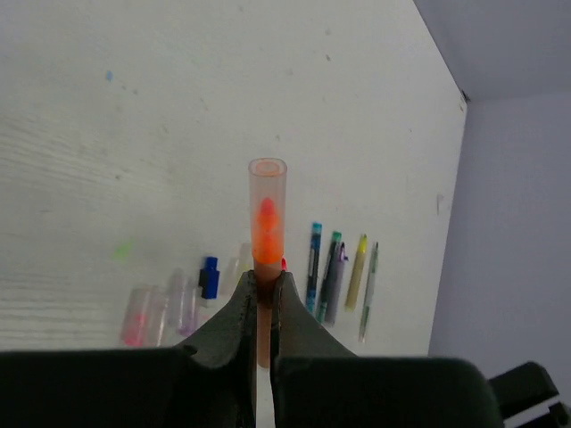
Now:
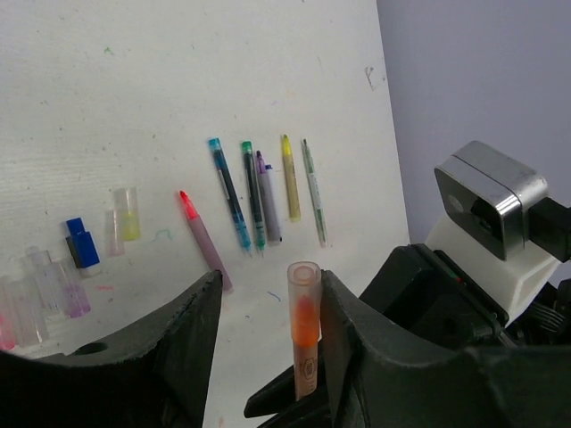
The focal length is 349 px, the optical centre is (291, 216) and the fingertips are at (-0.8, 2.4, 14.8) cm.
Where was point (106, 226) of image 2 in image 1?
[227, 269]
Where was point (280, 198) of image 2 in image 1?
[344, 287]
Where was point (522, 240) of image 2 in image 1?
out of view
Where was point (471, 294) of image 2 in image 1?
out of view
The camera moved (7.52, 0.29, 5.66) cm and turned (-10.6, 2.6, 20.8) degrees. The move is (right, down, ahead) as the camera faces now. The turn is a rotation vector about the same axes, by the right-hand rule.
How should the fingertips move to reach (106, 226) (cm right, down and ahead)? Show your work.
Match in image 1: (227, 269)
Lens distortion: small
Corrected for the turn = (227, 269) rotated by (10.6, -2.6, -20.8) degrees = (223, 227)
Shift in x = 223 - 106 = 117 px
Pixels from centre = 223 - 291 = -68 px
Depth = (focal length × move right - pixels from centre × move ahead) / shift = (349 × 7.52 - (-68) × 5.66) / 117 = (2624.48 - (-384.88)) / 117 = 3009.36 / 117 = 25.7 cm
Right of the camera = (x - centre x) × depth / focal length = (106 - 291) × 25.7 / 349 = -13.6 cm
Down from the camera = (y - centre y) × depth / focal length = (226 - 216) × 25.7 / 349 = 0.7 cm
From the fingertips = (right, down, depth) - fingertips = (-13.6, 0.7, 25.7) - (-0.8, 2.4, 14.8) = (-12.8, -1.7, 10.9) cm
Between the fingers? no
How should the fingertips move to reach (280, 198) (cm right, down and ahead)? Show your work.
Match in image 1: (344, 287)
Lens distortion: small
Corrected for the turn = (344, 287) rotated by (10.6, -2.6, -20.8) degrees = (337, 203)
Shift in x = 337 - 280 = 57 px
Pixels from centre = 337 - 291 = 46 px
Depth = (focal length × move right - pixels from centre × move ahead) / shift = (349 × 7.52 - 46 × 5.66) / 57 = (2624.48 - 260.36) / 57 = 2364.12 / 57 = 41.5 cm
Right of the camera = (x - centre x) × depth / focal length = (280 - 291) × 41.5 / 349 = -1.3 cm
Down from the camera = (y - centre y) × depth / focal length = (198 - 216) × 41.5 / 349 = -2.1 cm
From the fingertips = (right, down, depth) - fingertips = (-1.3, -2.1, 41.5) - (-0.8, 2.4, 14.8) = (-0.5, -4.5, 26.7) cm
Between the fingers? no
